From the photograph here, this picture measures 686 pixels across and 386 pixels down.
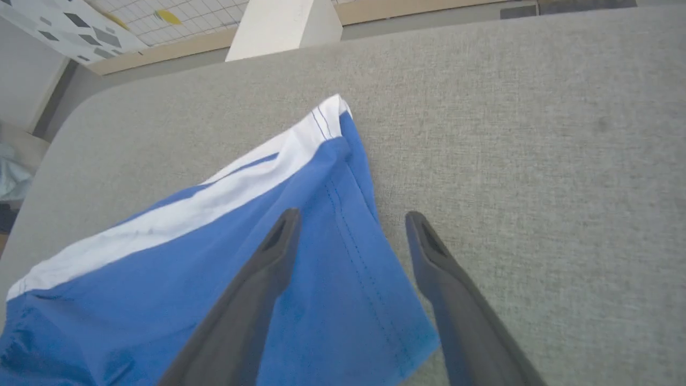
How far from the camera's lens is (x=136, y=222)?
183 mm

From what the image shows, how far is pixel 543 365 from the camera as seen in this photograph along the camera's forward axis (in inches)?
4.14

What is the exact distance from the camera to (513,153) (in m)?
0.14

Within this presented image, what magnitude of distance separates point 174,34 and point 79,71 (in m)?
1.08

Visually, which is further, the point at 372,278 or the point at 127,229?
the point at 127,229

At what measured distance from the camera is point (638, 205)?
0.11 m

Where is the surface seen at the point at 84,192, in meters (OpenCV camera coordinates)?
(-0.287, 0.000, 0.284)

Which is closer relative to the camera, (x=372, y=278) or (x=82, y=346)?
(x=372, y=278)

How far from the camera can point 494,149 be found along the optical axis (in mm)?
143

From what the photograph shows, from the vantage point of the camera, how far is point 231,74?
10.36 inches

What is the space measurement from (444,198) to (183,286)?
6.43 inches

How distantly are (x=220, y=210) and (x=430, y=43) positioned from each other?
0.19 metres

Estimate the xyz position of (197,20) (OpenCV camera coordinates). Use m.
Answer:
(-0.465, -0.547, 0.824)

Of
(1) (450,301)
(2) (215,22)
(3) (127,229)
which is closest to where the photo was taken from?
(1) (450,301)

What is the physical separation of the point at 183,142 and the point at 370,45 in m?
0.19

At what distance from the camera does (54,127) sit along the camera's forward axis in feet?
4.32

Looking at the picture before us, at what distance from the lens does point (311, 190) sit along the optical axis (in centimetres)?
14.8

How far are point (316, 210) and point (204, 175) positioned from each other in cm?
12.4

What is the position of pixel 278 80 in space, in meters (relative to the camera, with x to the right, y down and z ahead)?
(-0.056, -0.098, 0.232)

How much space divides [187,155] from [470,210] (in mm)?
232

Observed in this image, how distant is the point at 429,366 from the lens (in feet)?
0.39

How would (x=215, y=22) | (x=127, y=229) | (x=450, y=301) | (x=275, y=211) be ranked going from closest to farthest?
(x=450, y=301), (x=275, y=211), (x=127, y=229), (x=215, y=22)

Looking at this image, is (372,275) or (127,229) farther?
(127,229)
